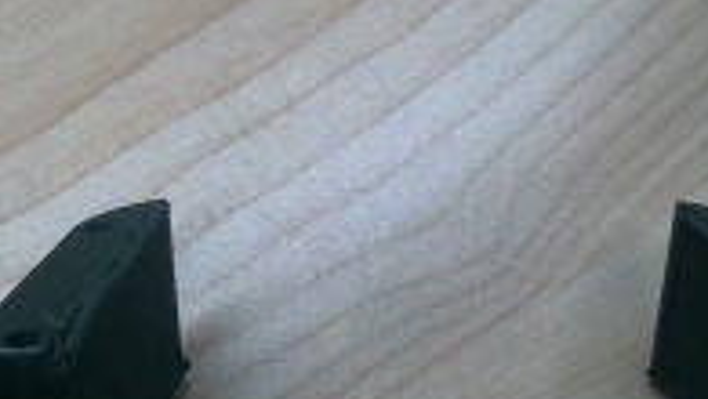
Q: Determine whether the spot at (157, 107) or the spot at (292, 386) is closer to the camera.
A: spot at (292, 386)
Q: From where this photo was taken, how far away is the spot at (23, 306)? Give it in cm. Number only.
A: 7.2
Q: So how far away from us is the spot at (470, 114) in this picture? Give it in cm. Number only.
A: 13.0
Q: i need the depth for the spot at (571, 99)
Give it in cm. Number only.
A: 13.1
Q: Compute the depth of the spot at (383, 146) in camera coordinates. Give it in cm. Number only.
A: 12.7
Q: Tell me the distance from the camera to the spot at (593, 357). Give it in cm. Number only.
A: 10.8
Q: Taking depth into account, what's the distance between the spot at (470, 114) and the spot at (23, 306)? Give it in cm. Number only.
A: 7.9
